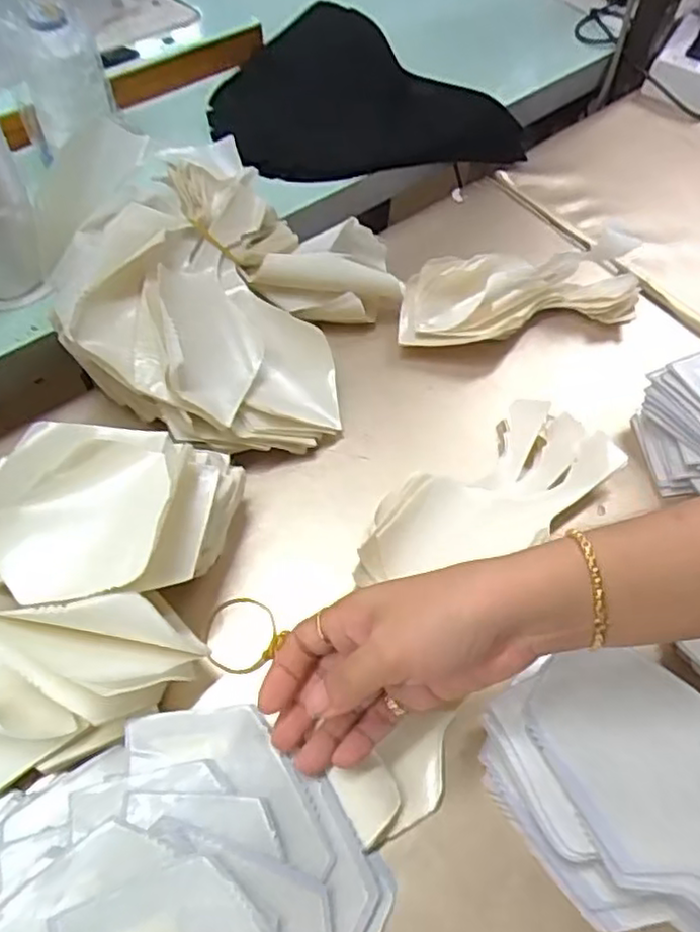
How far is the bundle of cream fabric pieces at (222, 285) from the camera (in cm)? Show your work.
Edges: (52, 285), (402, 285)
Physical size ~ 24.6 cm
Size in the image = 402 - 52 = 350 px
Focal length ~ 680 px
Depth = focal length * physical size / size in the image = 680 * 24.6 / 350 = 47.8 cm
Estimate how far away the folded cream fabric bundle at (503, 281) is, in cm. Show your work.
Edges: (398, 315), (638, 281)
Physical size ~ 18.9 cm
Size in the image = sqrt((638 - 398)**2 + (315 - 281)**2) = 242 px
Depth = focal length * physical size / size in the image = 680 * 18.9 / 242 = 53.1 cm
